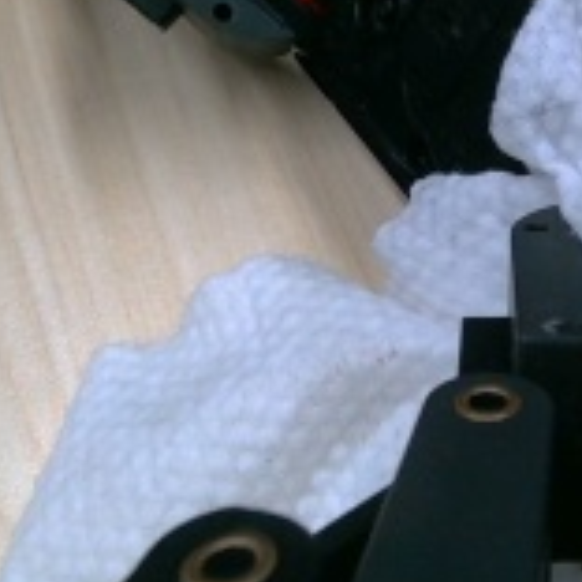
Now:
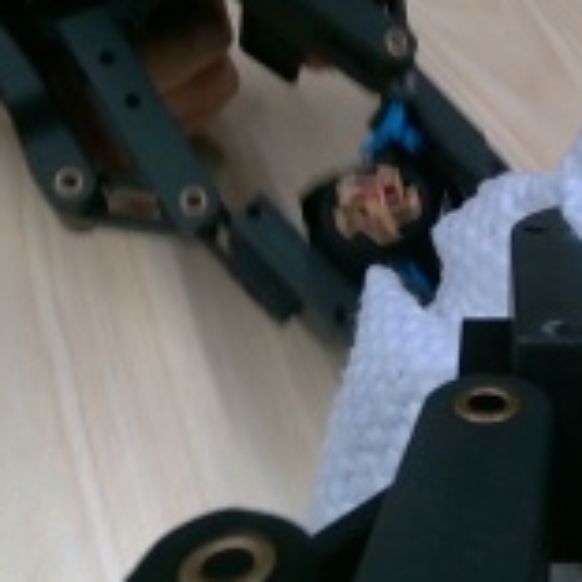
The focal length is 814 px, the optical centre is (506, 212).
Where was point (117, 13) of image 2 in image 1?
moved
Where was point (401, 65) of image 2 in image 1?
moved
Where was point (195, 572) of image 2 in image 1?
on the gripper
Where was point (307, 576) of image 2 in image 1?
on the gripper
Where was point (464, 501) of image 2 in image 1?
on the gripper
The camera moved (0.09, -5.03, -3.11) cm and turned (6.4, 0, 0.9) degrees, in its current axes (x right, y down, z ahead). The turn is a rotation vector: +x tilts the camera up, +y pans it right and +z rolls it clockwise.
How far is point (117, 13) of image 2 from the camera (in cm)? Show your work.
In image 1: it moved, so can't triangulate
Depth by eye ≈ 17.2 cm
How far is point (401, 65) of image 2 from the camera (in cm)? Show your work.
In image 1: it moved, so can't triangulate
Depth by eye ≈ 18.1 cm
